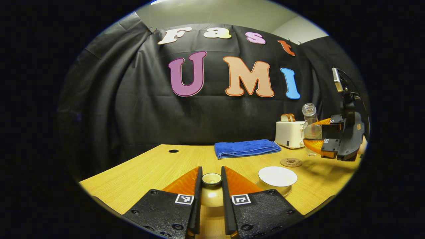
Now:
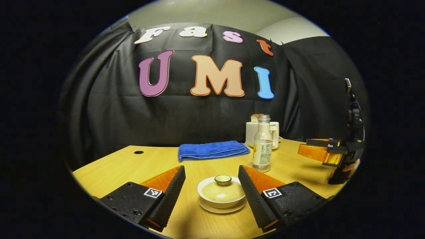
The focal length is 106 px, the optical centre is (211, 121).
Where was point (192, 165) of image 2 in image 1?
[232, 162]
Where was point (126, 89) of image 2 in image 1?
[157, 89]
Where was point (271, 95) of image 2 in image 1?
[298, 96]
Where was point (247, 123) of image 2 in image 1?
[277, 122]
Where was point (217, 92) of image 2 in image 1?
[250, 92]
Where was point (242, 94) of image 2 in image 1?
[272, 94]
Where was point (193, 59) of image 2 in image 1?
[225, 60]
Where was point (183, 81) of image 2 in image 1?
[217, 82]
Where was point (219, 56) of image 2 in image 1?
[248, 57]
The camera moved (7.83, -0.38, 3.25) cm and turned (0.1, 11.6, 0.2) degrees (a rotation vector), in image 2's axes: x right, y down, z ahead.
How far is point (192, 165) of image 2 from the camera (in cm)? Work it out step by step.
Match in image 1: (232, 162)
Lens distortion: too large to triangulate
Depth by eye ≈ 37.6 cm
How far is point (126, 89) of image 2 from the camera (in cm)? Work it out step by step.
Match in image 1: (157, 89)
Lens distortion: too large to triangulate
Depth by eye ≈ 50.2 cm
